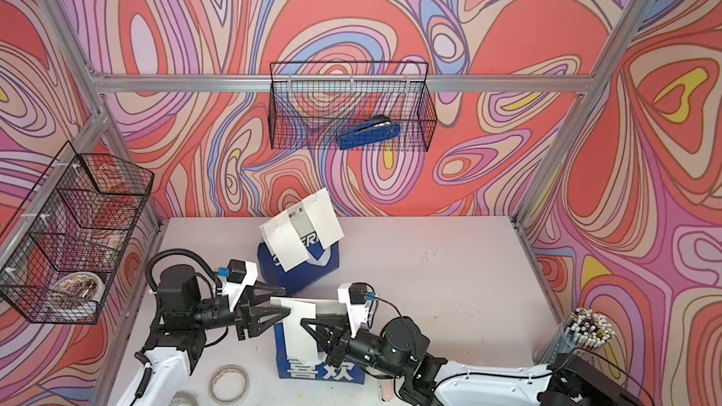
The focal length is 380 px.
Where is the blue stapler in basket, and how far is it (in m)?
(380, 127), 0.903 m
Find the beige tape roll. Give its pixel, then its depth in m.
(229, 385), 0.890 m
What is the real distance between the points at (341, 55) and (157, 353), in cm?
75.2
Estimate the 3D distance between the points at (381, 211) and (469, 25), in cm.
56.1
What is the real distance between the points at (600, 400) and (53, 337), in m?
0.974
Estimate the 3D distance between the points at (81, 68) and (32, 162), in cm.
26.7
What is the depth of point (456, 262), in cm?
112.3
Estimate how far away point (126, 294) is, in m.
1.096
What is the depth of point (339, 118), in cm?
100.6
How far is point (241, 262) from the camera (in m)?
0.649
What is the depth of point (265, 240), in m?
0.887
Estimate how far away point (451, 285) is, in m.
1.062
